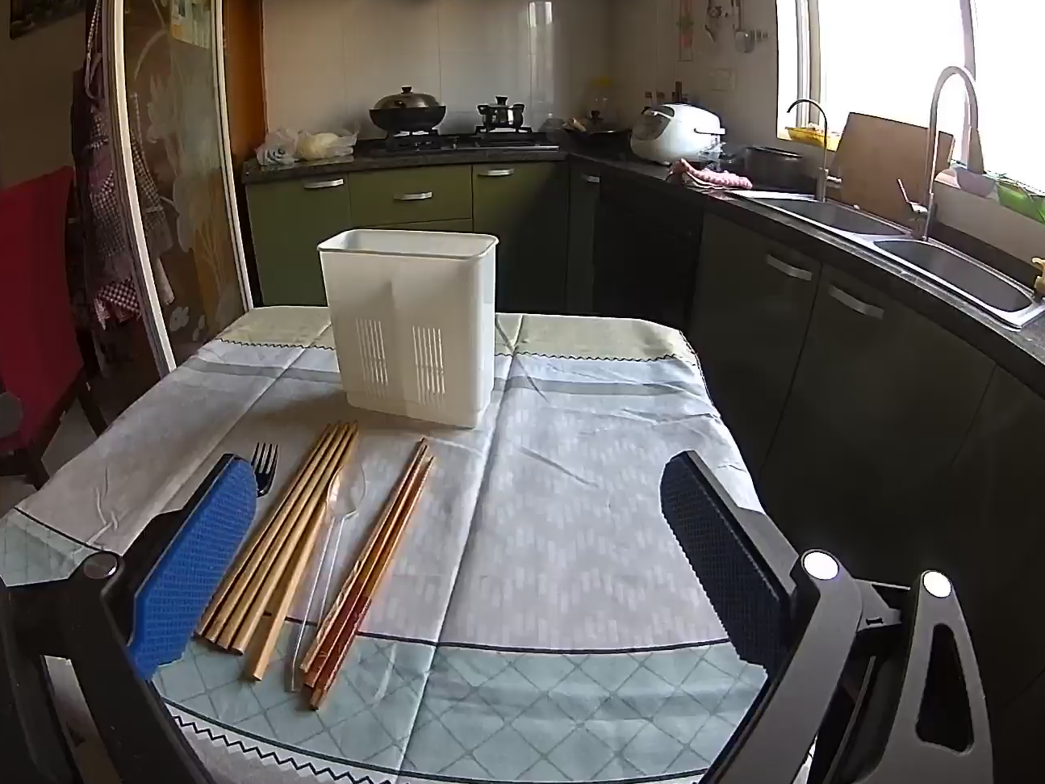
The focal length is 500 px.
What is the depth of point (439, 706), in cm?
20.5
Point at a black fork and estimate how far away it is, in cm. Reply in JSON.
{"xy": [265, 453], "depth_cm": 40.3}
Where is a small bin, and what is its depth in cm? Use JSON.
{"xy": [413, 299], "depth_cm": 39.1}
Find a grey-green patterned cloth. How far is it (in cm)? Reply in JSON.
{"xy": [543, 672], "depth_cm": 22.1}
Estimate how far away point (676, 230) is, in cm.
121.2
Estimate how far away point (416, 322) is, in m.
0.40
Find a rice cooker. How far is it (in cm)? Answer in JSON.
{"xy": [668, 132], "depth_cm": 145.8}
